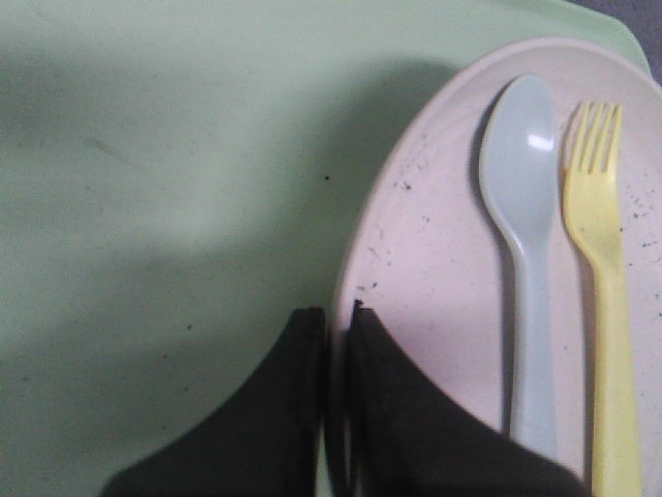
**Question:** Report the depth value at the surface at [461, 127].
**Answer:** approximately 0.157 m

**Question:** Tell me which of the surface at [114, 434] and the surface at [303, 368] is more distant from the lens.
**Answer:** the surface at [114, 434]

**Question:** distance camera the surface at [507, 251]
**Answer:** approximately 0.171 m

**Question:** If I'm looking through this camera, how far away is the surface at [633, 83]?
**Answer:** approximately 0.174 m

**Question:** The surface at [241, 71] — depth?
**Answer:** approximately 0.167 m

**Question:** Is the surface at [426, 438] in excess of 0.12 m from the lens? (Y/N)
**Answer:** N

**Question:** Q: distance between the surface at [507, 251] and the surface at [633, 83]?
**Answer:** approximately 0.072 m

